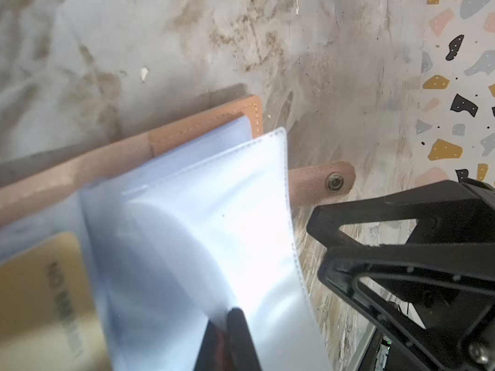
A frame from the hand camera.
Question: Are my fingertips within 29 mm of the gold credit card seen at [1, 347]?
Answer: no

